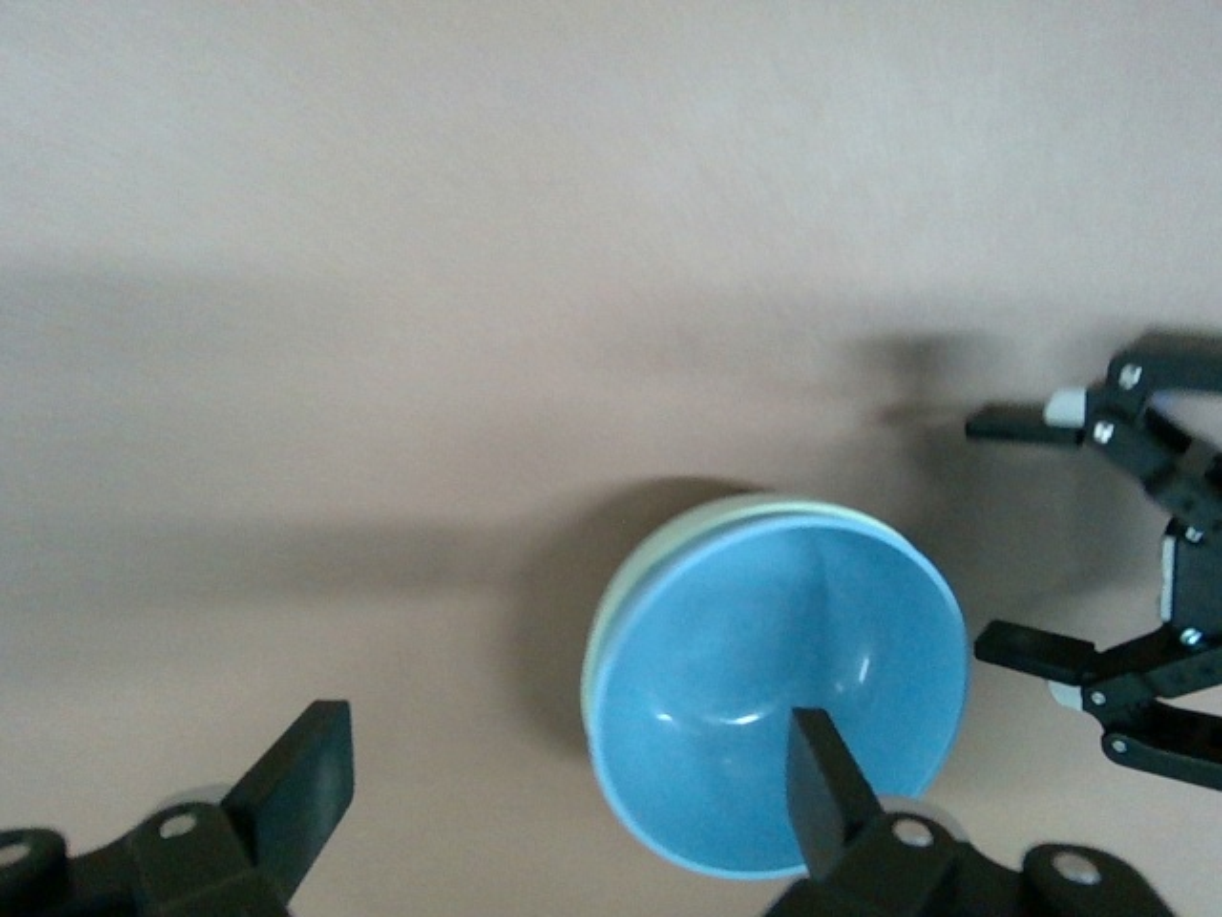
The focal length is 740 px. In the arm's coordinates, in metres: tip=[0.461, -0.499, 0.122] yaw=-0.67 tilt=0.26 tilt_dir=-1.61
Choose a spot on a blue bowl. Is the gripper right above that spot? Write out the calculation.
Blue bowl: at (760, 606)
Going straight down, the gripper lands at: (538, 535)
Error right in the picture ≈ 0.085 m
Error up in the picture ≈ -0.032 m
Picture right, in the arm's axes = (cos(yaw), sin(yaw)) = (cos(-0.67), sin(-0.67)) = (0.784, -0.621)
Picture up, in the arm's axes = (-sin(yaw), cos(yaw)) = (0.621, 0.784)
Move = error right × picture right + error up × picture up = 0.085 × (0.784, -0.621) + (-0.032) × (0.621, 0.784) = (0.047, -0.078) m
Goal = tip + move = (0.461, -0.499) + (0.047, -0.078) = (0.508, -0.577) m
Distance to move = √(0.047² + (-0.078)²) = 0.091 m
Lined up (within 0.02 m)? 0.091 ≥ 0.02, so no
